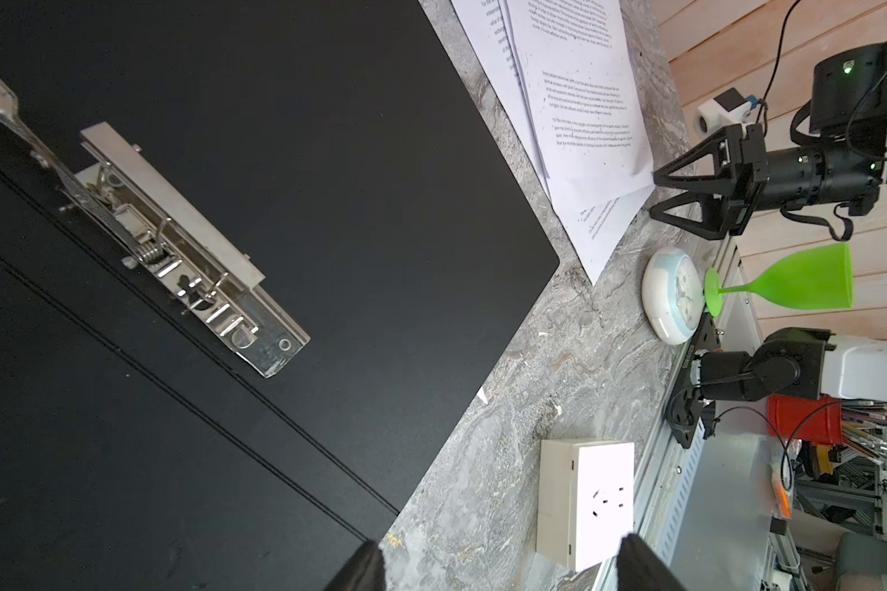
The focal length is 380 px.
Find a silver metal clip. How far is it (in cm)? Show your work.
Pixel: (120, 191)
Edge pixels: (106, 230), (161, 175)
Apparent size = sqrt((161 - 106)**2 + (230 - 175)**2) = 78 px
True size ~ 3.1 cm
Distance from the camera = focal length * true size / apparent size = 380 * 3.1 / 78 = 15.1 cm
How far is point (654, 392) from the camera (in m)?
0.46
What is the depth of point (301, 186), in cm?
20.1
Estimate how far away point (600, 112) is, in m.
0.41
